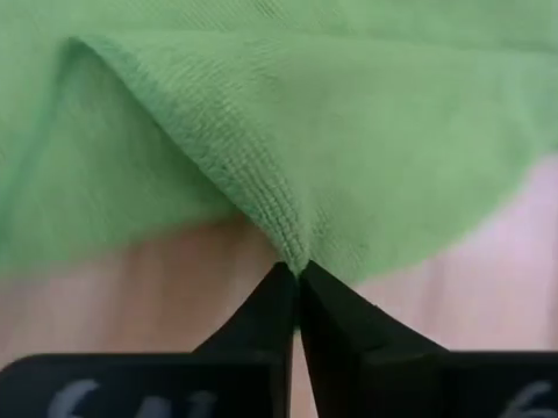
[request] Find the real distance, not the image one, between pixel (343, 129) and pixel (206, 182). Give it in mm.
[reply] 57 mm or so.
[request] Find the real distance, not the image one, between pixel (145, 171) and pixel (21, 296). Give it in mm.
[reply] 48 mm or so.
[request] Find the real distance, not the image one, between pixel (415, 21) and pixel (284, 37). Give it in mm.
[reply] 67 mm or so.
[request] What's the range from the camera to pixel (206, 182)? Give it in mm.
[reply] 122 mm.
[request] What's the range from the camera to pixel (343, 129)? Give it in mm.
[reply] It's about 144 mm away.
